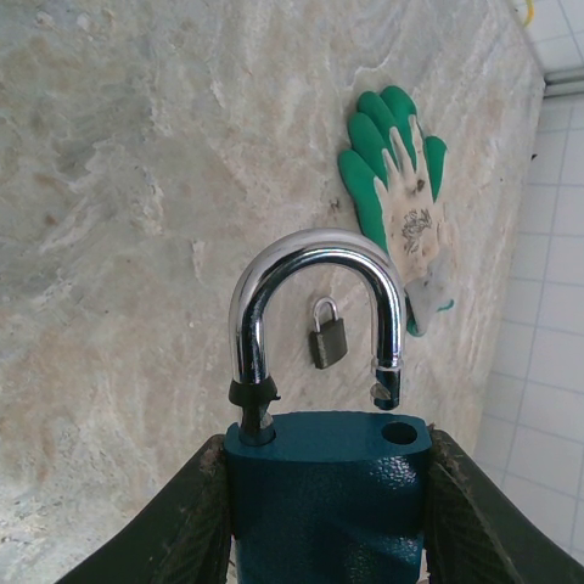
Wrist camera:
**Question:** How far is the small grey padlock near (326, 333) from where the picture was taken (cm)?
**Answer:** 34.8 centimeters.

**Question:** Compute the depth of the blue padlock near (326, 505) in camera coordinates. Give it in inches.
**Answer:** 3.2 inches.

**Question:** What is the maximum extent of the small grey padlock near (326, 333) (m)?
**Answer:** 0.049 meters.

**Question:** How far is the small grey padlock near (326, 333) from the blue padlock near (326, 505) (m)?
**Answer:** 0.266 meters.

